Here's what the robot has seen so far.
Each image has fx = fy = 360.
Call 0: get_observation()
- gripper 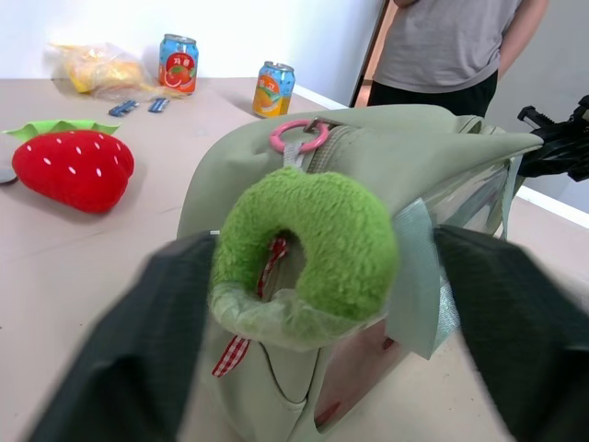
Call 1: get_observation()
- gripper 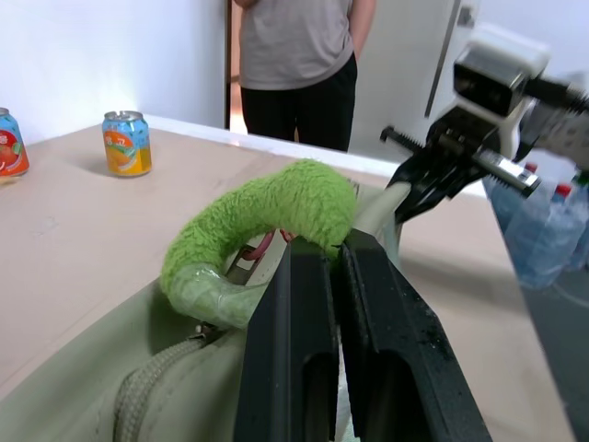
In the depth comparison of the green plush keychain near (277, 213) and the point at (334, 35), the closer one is the green plush keychain near (277, 213).
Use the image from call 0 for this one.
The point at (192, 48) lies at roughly 64 cm from the camera.
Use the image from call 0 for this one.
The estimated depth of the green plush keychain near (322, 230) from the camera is 9 cm.
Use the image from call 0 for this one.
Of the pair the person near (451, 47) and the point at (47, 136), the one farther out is the person near (451, 47).
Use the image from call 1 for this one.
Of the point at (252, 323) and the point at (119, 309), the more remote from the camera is the point at (119, 309).
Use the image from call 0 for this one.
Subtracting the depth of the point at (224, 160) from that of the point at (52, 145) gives 15 cm.
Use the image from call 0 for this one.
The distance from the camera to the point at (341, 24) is 114 cm.
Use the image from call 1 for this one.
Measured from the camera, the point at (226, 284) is 11 cm away.
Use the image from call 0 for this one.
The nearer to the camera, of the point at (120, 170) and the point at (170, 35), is the point at (120, 170).
